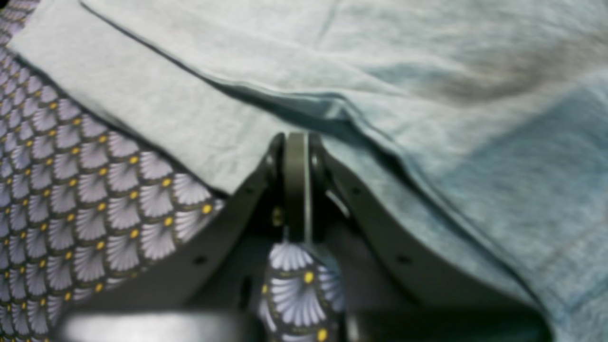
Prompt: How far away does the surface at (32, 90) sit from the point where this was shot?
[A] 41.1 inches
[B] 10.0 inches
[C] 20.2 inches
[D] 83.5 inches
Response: B

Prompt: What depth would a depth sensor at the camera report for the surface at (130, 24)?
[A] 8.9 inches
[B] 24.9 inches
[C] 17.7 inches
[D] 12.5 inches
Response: A

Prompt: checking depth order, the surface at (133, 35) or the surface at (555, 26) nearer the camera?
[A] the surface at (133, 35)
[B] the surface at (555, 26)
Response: B

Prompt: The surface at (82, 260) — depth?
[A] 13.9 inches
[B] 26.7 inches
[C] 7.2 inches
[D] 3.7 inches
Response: C

